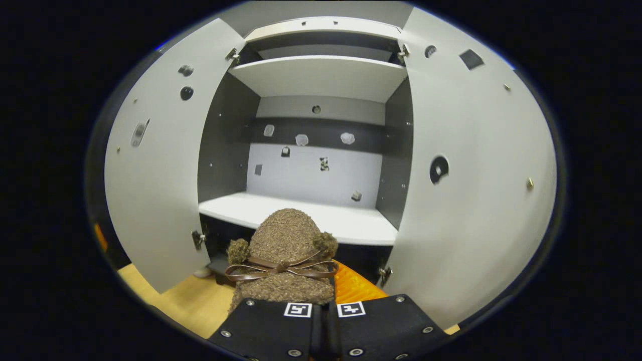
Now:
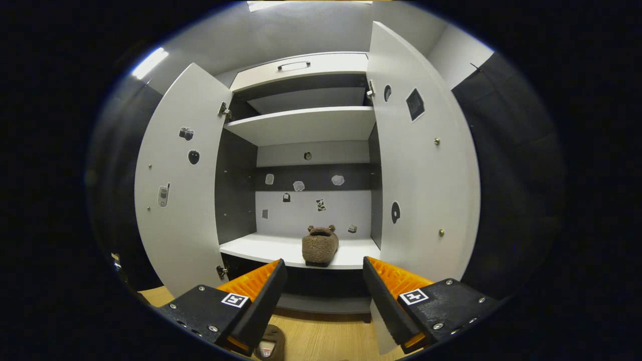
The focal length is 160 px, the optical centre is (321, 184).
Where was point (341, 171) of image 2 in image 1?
[353, 129]
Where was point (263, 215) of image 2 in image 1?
[256, 171]
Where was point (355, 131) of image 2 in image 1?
[375, 91]
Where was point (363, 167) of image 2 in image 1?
[377, 128]
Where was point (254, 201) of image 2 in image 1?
[247, 154]
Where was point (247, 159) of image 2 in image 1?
[246, 107]
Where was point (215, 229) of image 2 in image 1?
[195, 182]
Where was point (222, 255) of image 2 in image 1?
[201, 217]
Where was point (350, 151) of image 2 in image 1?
[365, 111]
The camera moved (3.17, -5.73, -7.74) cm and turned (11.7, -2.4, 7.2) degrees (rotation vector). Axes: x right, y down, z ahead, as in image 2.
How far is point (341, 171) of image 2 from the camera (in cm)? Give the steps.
Match in image 1: (353, 129)
Lens distortion: too large to triangulate
Depth ≈ 64.5 cm
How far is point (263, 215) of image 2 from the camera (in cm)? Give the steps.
Match in image 1: (256, 171)
Lens distortion: small
Without the rotation = (256, 171) rotated by (-11.7, 2.4, -7.2) degrees = (264, 211)
Shift in y = 211 − 215 = -4 px, too small to triangulate
Depth ≈ 67.3 cm
